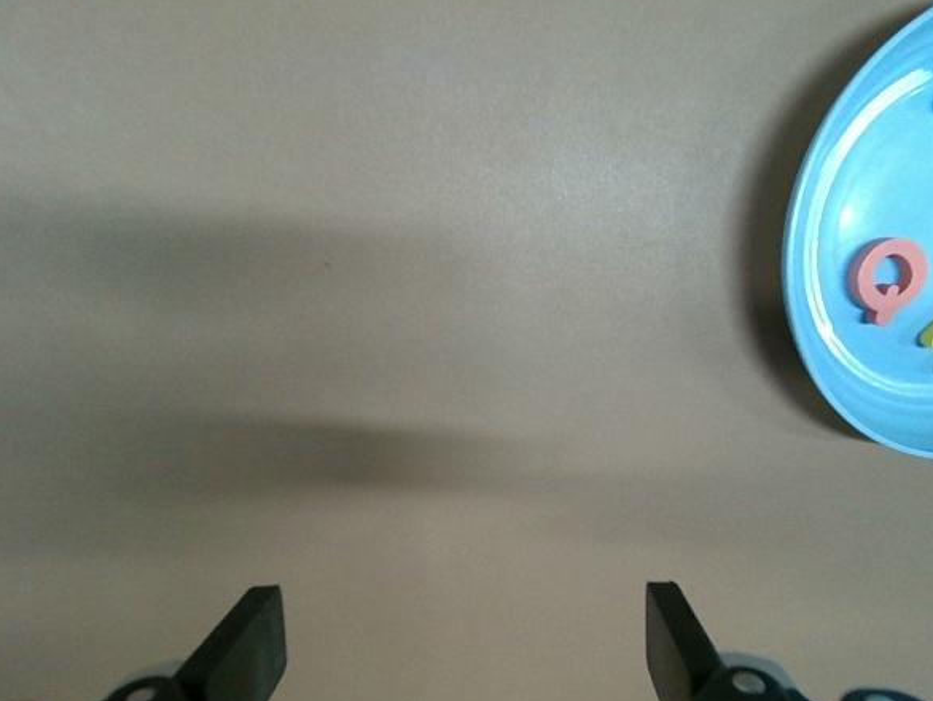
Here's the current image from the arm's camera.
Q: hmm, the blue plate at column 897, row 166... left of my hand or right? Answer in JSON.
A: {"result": "right"}
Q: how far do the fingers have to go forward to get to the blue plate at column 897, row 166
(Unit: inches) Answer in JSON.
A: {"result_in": 4.4}
